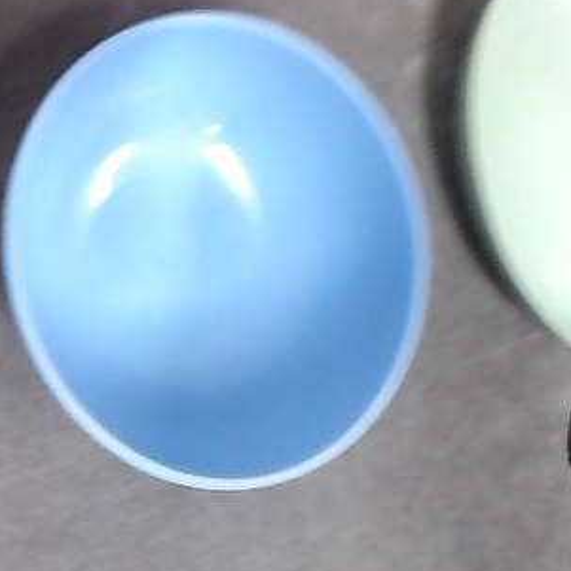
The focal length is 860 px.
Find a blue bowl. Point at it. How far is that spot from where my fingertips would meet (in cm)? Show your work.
Where the fingertips would meet: pixel (262, 426), depth ≈ 12.3 cm
Blue bowl: pixel (217, 247), depth ≈ 30.2 cm
Ahead = object depth - fingertip depth = 30.2 - 12.3 = 17.9 cm
Right of the fingertips ≈ -1.4 cm
Down from the fingertips ≈ -2.0 cm
Total distance = √(ahead² + right² + down²) = √(17.9² + (-1.4)² + (-2.0)²) = 18.1 cm
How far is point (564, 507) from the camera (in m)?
0.379
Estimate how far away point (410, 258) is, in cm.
28.5
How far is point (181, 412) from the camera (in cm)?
26.9
